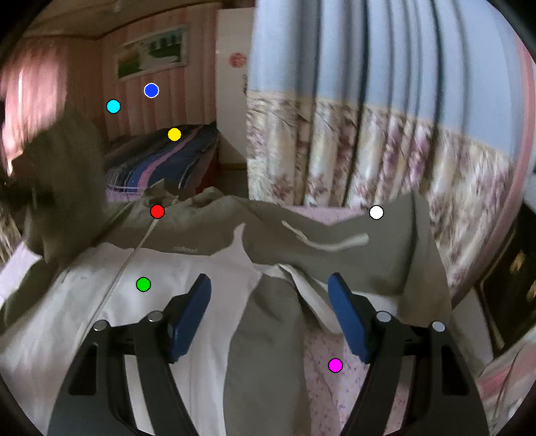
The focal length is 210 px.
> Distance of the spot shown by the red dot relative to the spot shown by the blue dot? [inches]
121.4 inches
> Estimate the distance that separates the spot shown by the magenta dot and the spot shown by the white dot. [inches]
6.8 inches
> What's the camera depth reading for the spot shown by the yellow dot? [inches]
83.2 inches
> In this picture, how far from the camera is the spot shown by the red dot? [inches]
14.9 inches
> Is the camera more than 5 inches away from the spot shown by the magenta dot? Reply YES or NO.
YES
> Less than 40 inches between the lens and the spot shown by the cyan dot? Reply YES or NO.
NO
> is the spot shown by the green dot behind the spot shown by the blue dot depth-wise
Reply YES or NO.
NO
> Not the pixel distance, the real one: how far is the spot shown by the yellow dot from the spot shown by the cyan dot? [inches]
64.8 inches
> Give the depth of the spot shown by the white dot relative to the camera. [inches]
8.2 inches
